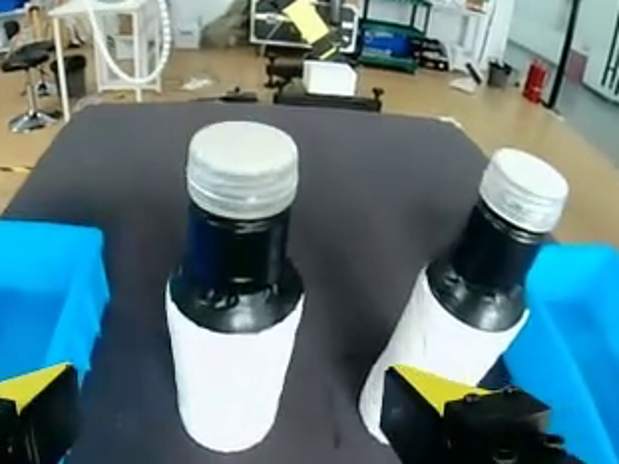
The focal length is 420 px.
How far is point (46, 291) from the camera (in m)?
0.325
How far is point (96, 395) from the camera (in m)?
0.267
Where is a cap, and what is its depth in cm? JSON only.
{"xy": [243, 162], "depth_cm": 13.8}
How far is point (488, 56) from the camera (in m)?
4.197
